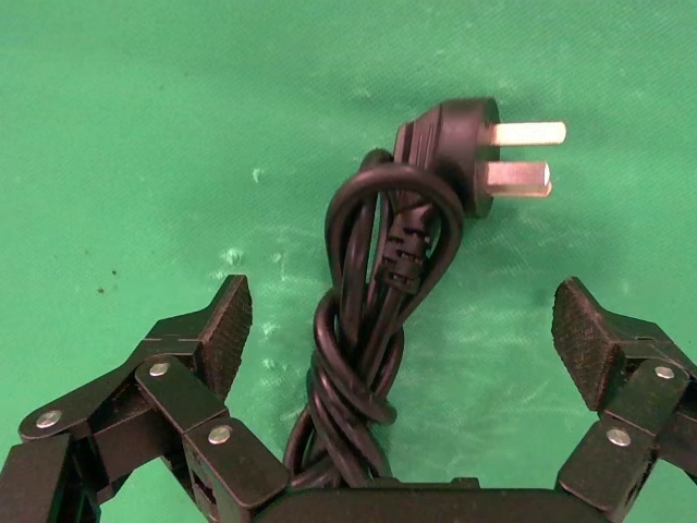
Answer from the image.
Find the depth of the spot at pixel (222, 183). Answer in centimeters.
Its depth is about 16.6 cm.

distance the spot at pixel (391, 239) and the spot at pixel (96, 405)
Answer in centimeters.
About 8.2 cm, straight-line.

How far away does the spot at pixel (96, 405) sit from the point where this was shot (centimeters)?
Approximately 9.9 cm.

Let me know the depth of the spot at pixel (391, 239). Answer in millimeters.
135 mm, roughly.

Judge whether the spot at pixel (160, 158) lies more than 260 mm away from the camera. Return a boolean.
false

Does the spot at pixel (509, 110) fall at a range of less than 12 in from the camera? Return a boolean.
true

